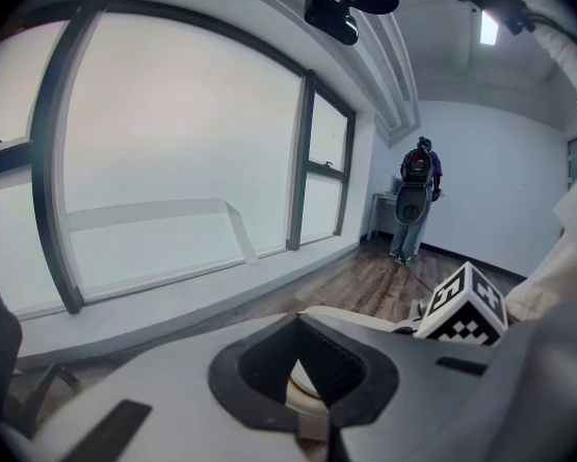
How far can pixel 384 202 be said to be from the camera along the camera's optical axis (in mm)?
2515

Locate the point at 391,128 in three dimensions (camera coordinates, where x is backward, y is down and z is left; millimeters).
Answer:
(-2198, -1843, -1809)

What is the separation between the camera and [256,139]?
1.051 meters

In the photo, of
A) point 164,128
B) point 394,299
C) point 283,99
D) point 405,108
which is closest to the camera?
point 164,128

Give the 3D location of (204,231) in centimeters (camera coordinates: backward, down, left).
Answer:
(-96.0, 0.1, 55.1)

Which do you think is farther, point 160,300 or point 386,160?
point 386,160

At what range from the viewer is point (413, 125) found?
191.9 centimetres

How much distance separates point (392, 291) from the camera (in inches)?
41.37

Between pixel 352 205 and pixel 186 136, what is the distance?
190.9 centimetres

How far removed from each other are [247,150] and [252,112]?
282mm

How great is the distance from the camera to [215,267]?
40.85 inches

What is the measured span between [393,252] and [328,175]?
1.258 meters

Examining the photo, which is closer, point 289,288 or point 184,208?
point 184,208

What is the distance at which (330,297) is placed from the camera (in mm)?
991

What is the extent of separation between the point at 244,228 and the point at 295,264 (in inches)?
19.43

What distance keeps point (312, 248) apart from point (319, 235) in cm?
36.5

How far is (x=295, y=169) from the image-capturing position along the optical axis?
52.68 inches

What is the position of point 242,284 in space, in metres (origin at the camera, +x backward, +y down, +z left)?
(-0.926, 0.332, 0.286)

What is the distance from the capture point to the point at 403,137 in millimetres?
2096

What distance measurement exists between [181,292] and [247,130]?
1.126 meters

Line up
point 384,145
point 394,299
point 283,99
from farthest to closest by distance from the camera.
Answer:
point 384,145, point 283,99, point 394,299

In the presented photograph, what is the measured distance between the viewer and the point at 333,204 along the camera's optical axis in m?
1.994
